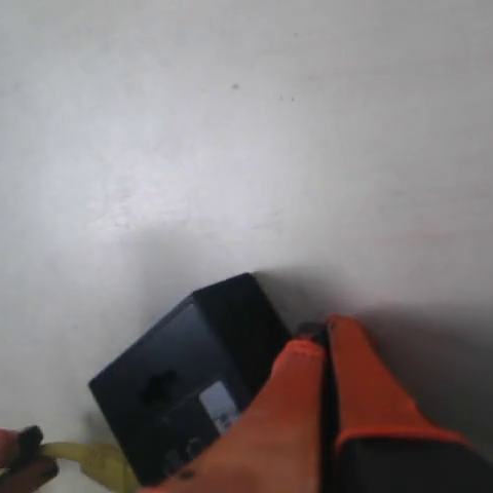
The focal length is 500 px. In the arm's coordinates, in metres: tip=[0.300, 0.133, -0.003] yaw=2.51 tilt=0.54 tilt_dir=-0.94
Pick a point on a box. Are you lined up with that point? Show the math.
Box: at (187, 371)
Spot straight below the gripper: (358, 342)
Offset right in the picture: about -0.029 m
Offset up in the picture: about -0.001 m
Picture right, in the arm's axes = (cos(yaw), sin(yaw)) = (cos(2.51), sin(2.51)) = (-0.807, 0.590)
Picture up, in the arm's axes = (-sin(yaw), cos(yaw)) = (-0.590, -0.807)
Move = offset right * picture right + offset up * picture up = -0.029 * (-0.807, 0.590) + (-0.001) * (-0.590, -0.807) = (0.024, -0.016) m
New position = tip + move = (0.300, 0.133) + (0.024, -0.016) = (0.324, 0.117) m
Distance to move = sqrt(0.024^2 + (-0.016)^2) = 0.029 m
Lined up (within 0.02 m)? 0.029 >= 0.02, so no
